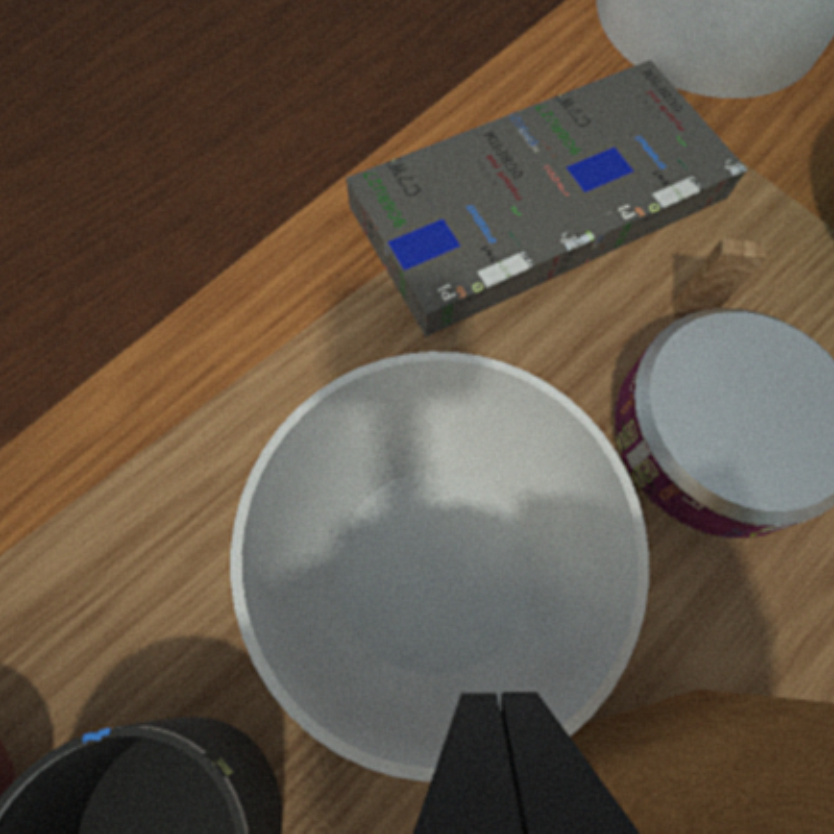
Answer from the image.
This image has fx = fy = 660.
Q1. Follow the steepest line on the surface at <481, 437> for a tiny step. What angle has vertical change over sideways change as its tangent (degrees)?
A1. 61

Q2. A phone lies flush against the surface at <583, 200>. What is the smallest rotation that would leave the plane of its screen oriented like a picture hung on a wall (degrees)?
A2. 90

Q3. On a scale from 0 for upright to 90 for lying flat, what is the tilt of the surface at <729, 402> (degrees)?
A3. 90

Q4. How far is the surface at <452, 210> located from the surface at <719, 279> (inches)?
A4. 4.4

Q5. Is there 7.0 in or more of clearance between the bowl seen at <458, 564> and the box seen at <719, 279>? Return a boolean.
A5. false

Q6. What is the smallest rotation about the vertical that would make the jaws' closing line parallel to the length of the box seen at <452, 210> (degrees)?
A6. 27

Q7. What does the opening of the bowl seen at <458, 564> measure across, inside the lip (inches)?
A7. 4.4

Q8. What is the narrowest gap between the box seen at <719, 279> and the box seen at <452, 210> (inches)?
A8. 1.4

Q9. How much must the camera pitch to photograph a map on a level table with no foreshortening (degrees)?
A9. 20

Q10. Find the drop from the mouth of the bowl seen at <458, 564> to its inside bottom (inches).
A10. 2.3

